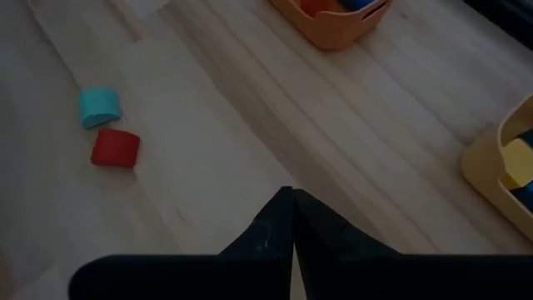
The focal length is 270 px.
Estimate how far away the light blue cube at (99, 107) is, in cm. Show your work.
True size ≈ 3.6 cm
Endpoints: (95, 87), (102, 123)
Size in the image = √((102 − 95)² + (123 − 87)²) = 37 px
Distance from the camera = focal length × true size ÷ size in the image = 270 × 3.6 ÷ 37 = 26.3 cm
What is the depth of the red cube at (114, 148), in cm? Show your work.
True size ≈ 3.2 cm
Endpoints: (112, 165), (118, 130)
Size in the image = √((118 − 112)² + (165 − 130)²) = 36 px
Distance from the camera = focal length × true size ÷ size in the image = 270 × 3.2 ÷ 36 = 24.0 cm
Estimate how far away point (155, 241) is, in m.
0.231
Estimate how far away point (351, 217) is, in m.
0.231
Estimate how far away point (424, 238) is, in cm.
22.4
